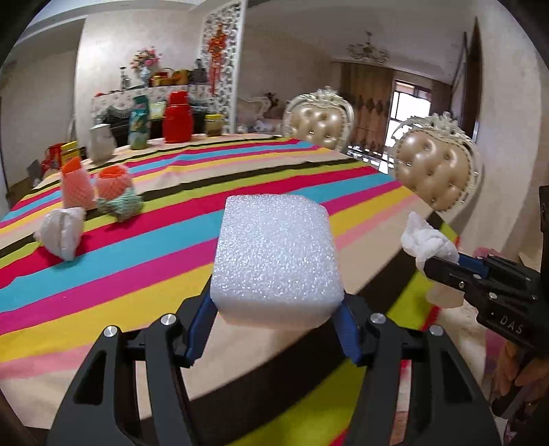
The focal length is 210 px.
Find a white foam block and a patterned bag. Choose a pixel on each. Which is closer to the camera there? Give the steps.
White foam block: at (276, 254), depth: about 9.6 cm
Patterned bag: at (139, 125), depth: about 66.2 cm
Comparison: 9.6 < 66.2
Answer: white foam block
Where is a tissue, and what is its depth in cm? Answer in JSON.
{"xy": [425, 240], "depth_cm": 14.6}
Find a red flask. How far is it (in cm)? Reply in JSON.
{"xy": [177, 116], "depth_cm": 74.6}
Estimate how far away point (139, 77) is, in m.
1.743
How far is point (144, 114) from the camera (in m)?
0.652
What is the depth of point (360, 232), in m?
0.316
